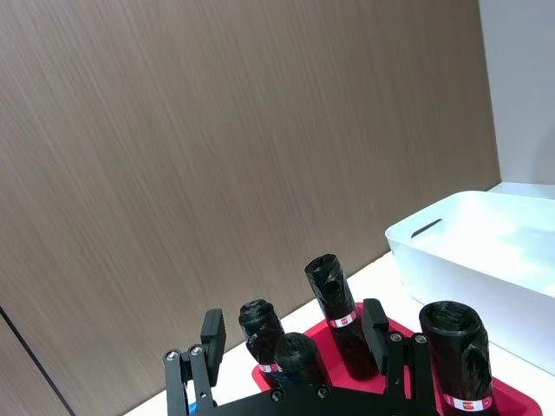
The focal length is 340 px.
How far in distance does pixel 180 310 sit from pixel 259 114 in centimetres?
33.3

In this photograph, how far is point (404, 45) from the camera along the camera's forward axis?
2.185ft

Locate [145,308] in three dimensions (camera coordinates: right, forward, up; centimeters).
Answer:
(-19.9, 50.4, -15.6)

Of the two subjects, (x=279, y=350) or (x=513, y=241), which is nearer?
(x=279, y=350)

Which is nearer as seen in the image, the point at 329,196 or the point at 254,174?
the point at 254,174

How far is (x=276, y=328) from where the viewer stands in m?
0.370

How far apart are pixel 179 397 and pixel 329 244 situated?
52.0 cm

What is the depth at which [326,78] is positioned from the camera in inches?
23.52

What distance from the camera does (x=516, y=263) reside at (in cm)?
54.7

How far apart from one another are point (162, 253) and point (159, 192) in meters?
0.091

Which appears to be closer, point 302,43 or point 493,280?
point 493,280

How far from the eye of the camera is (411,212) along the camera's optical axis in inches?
28.75

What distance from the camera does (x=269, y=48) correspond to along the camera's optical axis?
544mm

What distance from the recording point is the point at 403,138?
69.3 centimetres

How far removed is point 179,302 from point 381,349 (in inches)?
17.05

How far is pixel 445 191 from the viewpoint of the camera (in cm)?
76.8

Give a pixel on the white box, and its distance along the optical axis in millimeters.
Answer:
(468, 235), 606 millimeters

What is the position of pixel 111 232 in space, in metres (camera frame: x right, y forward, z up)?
(-0.234, 0.473, -0.041)
